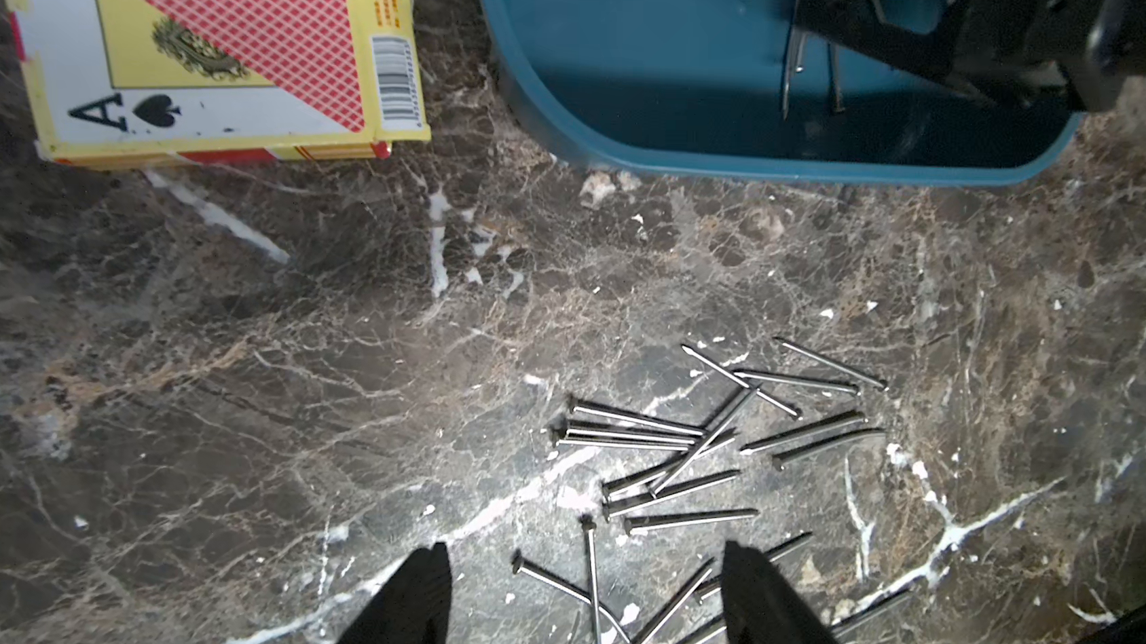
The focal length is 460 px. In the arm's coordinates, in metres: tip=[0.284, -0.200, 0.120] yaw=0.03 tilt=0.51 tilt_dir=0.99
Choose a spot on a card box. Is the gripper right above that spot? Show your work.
Card box: at (196, 33)
Spot straight below the gripper: (515, 420)
Error right in the image: about -0.099 m
Error up in the image: about 0.128 m
Image right, in the arm's axes = (cos(yaw), sin(yaw)) = (cos(0.03), sin(0.03)) = (1.000, 0.030)
Image up, in the arm's axes = (-sin(yaw), cos(yaw)) = (-0.030, 1.000)
Move = error right * image right + error up * image up = -0.099 * (1.000, 0.030) + 0.128 * (-0.030, 1.000) = (-0.103, 0.125) m
Target = tip + move = (0.284, -0.200) + (-0.103, 0.125) = (0.181, -0.075) m
Length of the move = sqrt((-0.103)^2 + 0.125^2) = 0.162 m
Lined up (within 0.02 m)? 0.162 >= 0.02, so no
